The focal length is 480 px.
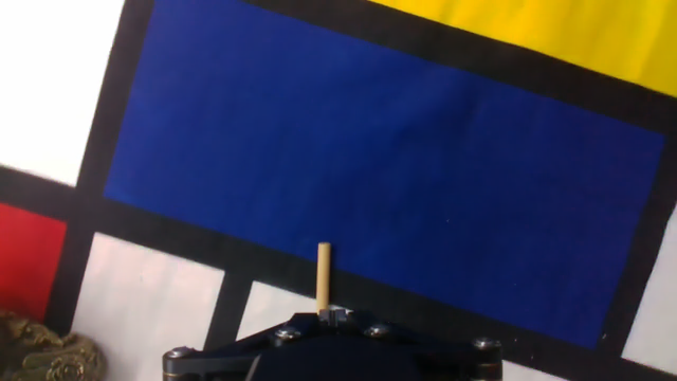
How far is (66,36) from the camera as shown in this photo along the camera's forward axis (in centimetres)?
33.5

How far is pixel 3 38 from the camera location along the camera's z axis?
1.101 ft

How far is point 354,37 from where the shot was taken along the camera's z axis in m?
0.332

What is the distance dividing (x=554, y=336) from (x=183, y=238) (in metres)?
0.273

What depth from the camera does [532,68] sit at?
33.1 centimetres

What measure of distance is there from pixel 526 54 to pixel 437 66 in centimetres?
6.1

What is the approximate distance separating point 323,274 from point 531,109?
18.5cm

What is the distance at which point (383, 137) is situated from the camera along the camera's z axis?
0.335m

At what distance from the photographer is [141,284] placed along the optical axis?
34.4cm

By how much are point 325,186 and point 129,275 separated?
154 mm

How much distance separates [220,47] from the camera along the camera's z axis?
334mm

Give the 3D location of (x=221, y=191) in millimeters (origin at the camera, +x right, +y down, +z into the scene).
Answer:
(-85, 4, 340)

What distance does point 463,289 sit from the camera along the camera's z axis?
0.340 m

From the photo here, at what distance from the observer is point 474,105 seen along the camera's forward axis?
1.092 ft

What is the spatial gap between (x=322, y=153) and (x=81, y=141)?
6.69 inches

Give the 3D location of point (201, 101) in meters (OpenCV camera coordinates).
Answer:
(-0.099, -0.060, 0.336)

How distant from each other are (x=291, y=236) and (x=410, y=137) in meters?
0.110

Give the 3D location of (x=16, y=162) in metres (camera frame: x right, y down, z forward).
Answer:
(-0.231, -0.017, 0.341)
